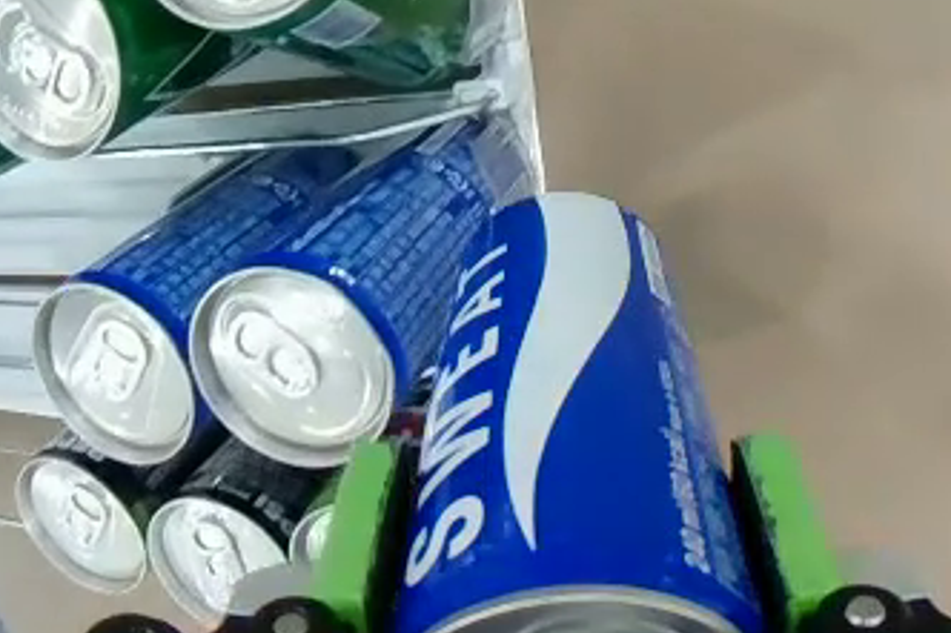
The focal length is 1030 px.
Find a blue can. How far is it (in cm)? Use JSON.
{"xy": [568, 508], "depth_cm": 11.7}
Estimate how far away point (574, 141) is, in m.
0.351
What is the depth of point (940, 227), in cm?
33.7
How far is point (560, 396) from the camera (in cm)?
14.0
